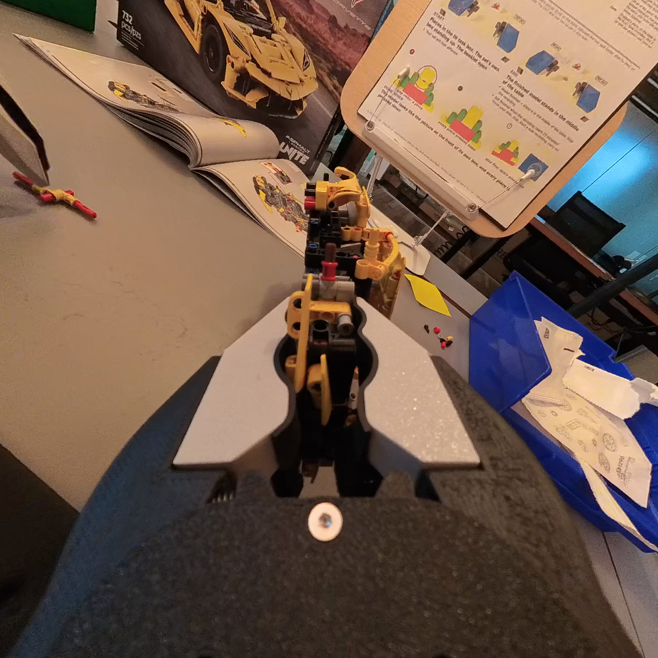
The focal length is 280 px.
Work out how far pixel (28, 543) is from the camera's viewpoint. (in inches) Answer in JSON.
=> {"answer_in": 3.9}
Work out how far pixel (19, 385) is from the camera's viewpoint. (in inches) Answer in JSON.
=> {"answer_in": 5.5}
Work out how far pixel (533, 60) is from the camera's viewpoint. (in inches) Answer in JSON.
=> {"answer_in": 14.6}
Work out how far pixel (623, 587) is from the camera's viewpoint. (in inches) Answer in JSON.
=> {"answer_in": 10.5}
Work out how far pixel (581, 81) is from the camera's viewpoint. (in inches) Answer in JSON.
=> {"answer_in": 14.3}
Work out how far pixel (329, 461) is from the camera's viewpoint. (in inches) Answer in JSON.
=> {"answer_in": 4.4}
